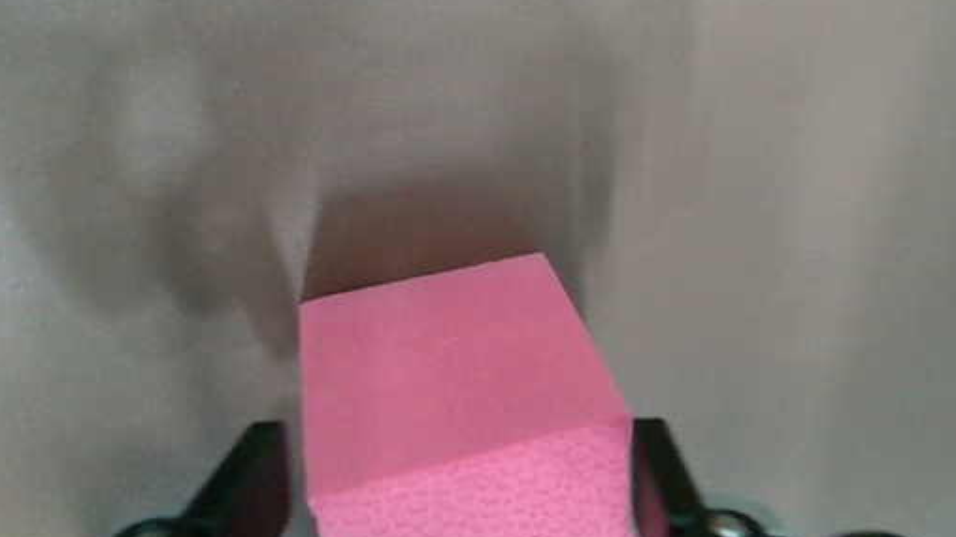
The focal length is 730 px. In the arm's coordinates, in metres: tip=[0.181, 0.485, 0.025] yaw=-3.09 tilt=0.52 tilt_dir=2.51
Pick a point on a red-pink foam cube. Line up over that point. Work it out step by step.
Red-pink foam cube: at (468, 424)
Spot straight below the gripper: (459, 439)
Gap right in the picture ≈ -0.006 m
Gap up in the picture ≈ 0.026 m
Picture right, in the arm's axes = (cos(yaw), sin(yaw)) = (cos(-3.09), sin(-3.09)) = (-0.999, -0.052)
Picture up, in the arm's axes = (-sin(yaw), cos(yaw)) = (0.052, -0.999)
Move = gap right × picture right + gap up × picture up = -0.006 × (-0.999, -0.052) + 0.026 × (0.052, -0.999) = (0.007, -0.026) m
New position = tip + move = (0.181, 0.485) + (0.007, -0.026) = (0.188, 0.459) m
Distance to move = √(0.007² + (-0.026)²) = 0.027 m
Lined up already (within 0.02 m)? 0.027 ≥ 0.02, so no
